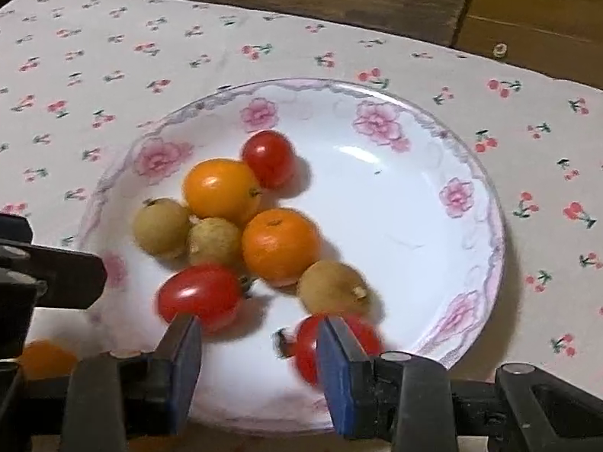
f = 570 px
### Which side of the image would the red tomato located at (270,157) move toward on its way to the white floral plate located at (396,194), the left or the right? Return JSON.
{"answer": "right"}

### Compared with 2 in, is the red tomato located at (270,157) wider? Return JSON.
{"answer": false}

